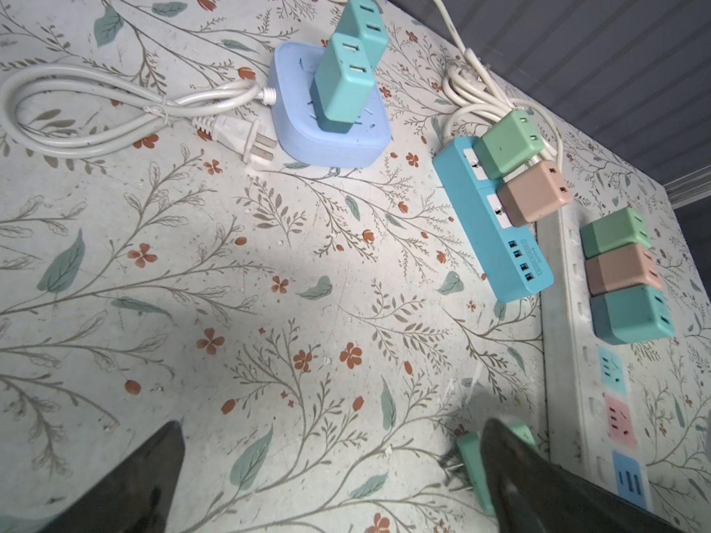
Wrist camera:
The strip @ (565, 351) is it farther from camera than the spot at pixel (178, 499)? Answer: yes
From where the camera is, is the spot at pixel (53, 121) the more distant one compared to the spot at pixel (512, 386)? Answer: no
The spot at pixel (173, 485) is how far from the camera? Round it. Answer: Roughly 0.09 meters.
